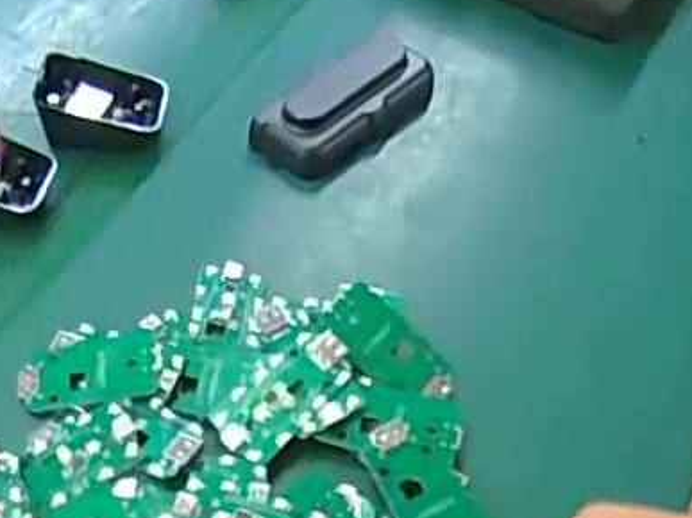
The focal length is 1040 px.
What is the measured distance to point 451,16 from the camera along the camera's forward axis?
65.3 cm

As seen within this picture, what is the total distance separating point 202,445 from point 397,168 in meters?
0.194

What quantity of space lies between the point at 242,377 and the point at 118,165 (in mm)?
170

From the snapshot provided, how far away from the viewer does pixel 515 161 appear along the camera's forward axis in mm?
574

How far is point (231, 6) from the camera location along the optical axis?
26.35 inches

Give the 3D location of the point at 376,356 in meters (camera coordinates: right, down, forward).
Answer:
(0.013, 0.043, 0.465)

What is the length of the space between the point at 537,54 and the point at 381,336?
249 millimetres

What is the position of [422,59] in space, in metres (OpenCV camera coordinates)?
(0.042, -0.111, 0.587)

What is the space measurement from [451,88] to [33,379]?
291mm

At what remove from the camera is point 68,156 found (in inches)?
22.11

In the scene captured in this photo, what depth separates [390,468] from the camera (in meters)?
0.434

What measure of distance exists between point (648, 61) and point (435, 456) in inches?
12.02

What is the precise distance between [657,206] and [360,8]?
0.714ft

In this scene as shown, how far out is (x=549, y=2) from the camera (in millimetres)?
640

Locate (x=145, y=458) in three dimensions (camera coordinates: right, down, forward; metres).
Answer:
(-0.082, 0.082, 0.424)

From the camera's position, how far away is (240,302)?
0.493 m

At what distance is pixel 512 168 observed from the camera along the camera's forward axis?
571 millimetres

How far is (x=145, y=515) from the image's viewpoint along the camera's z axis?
411mm
